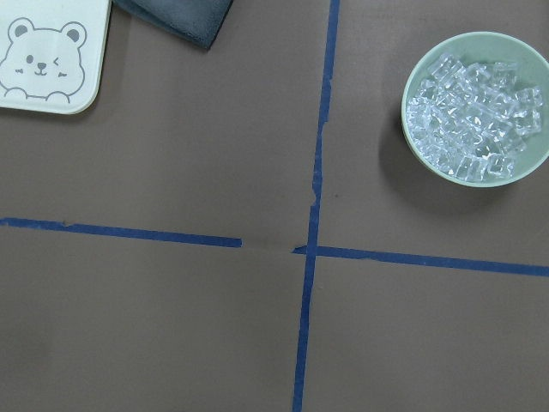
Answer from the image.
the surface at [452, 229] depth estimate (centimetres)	39.4
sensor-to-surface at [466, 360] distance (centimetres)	38.7
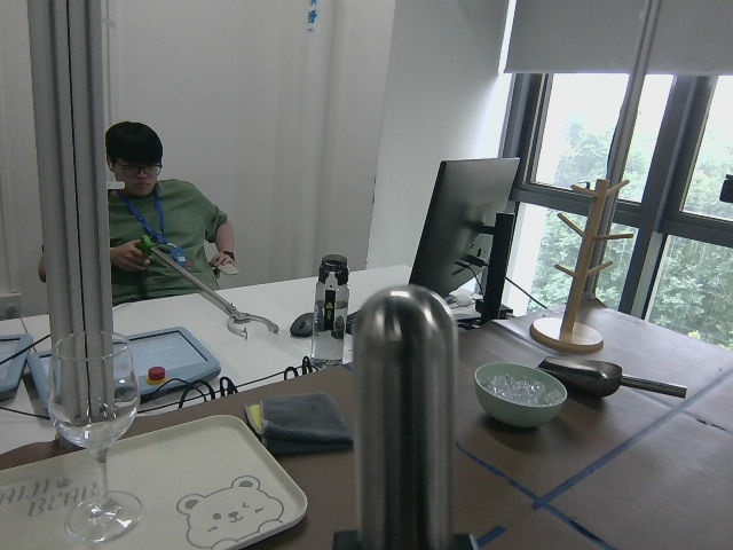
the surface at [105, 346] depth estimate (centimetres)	49.4
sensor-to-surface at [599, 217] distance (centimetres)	104.4
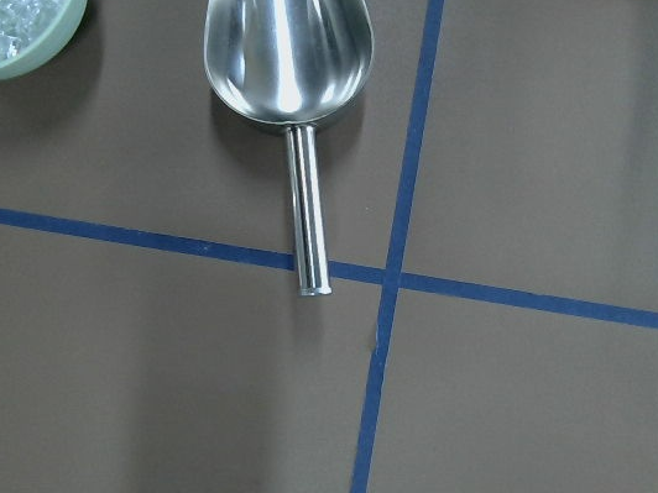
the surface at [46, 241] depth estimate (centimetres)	35.9
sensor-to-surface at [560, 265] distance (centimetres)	35.9
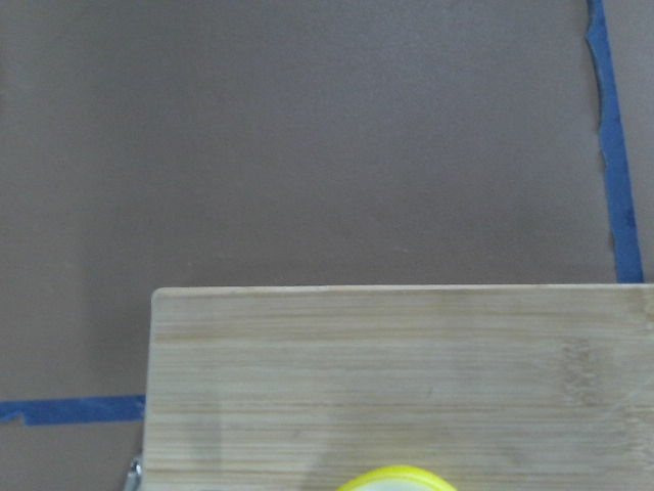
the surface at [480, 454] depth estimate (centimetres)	16.7
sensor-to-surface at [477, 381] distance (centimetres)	17.1
